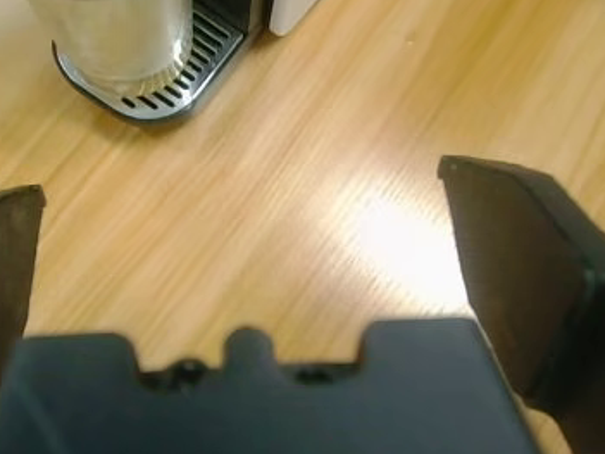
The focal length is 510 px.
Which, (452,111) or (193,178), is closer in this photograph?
(193,178)

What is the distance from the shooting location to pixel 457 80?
1.018 ft

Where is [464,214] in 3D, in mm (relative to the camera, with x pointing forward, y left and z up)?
(117, -35, 3)

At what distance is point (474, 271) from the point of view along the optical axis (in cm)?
11.2

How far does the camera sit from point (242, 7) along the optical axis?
9.88 inches

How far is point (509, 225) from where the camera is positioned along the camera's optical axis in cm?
10.1

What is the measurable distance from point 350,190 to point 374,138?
0.111 feet

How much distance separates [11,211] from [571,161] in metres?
0.30

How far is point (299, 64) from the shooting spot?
295 millimetres

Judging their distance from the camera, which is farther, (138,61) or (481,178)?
(138,61)

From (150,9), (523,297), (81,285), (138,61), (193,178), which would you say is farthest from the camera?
(193,178)

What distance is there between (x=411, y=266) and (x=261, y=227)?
8.3 cm

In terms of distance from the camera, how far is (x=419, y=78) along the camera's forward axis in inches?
12.07

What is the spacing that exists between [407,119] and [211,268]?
5.48 inches

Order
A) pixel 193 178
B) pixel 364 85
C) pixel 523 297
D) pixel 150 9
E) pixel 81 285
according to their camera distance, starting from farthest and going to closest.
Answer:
pixel 364 85, pixel 193 178, pixel 81 285, pixel 150 9, pixel 523 297

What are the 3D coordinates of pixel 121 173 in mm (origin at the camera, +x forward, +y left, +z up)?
(264, 97, 29)

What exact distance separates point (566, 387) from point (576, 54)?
29.4 cm

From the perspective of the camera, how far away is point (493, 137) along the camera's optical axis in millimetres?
306

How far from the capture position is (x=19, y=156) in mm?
256

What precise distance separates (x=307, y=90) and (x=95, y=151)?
0.12 m

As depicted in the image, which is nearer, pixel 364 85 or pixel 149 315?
pixel 149 315

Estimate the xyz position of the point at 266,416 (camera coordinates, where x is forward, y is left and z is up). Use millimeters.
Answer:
(49, 4, -18)

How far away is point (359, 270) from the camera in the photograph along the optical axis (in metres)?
0.28
